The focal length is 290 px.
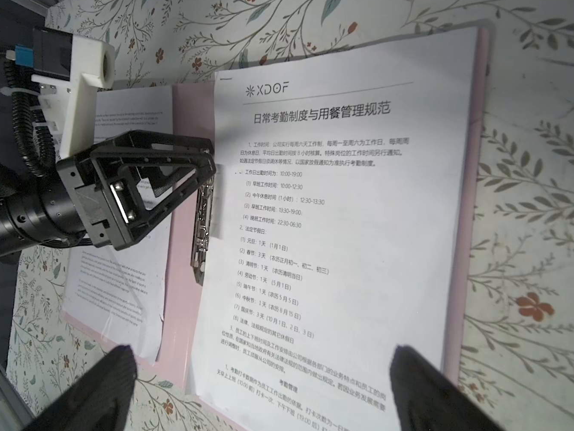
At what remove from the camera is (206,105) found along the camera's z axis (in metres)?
0.30

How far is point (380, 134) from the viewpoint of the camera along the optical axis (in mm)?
209

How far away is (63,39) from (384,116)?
229 millimetres

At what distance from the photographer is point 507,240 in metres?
0.18

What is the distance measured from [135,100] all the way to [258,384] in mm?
344

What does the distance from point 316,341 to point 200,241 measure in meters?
0.14

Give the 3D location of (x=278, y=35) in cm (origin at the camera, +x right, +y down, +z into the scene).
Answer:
(-0.9, -15.5, 25.7)

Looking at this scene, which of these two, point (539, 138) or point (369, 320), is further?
point (369, 320)

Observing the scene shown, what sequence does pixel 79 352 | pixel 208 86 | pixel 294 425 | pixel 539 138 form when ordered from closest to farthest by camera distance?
pixel 539 138, pixel 294 425, pixel 208 86, pixel 79 352

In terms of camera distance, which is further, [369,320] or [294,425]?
[294,425]

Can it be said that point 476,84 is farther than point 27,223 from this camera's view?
No

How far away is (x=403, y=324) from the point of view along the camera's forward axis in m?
0.20

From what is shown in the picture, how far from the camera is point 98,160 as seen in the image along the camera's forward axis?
0.581 ft

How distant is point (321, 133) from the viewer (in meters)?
0.23

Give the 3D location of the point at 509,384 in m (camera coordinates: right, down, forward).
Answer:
(0.125, 0.089, 0.181)

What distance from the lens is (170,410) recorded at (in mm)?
319

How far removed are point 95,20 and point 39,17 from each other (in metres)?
0.27

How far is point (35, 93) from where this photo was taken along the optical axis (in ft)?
0.62

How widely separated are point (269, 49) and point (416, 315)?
238 mm

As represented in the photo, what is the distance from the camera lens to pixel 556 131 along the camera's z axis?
17.0 centimetres

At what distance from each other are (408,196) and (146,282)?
30.0 cm

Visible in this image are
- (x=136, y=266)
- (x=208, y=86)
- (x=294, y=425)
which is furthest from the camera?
(x=136, y=266)

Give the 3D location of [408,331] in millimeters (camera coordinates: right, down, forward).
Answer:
(78, 70, 201)
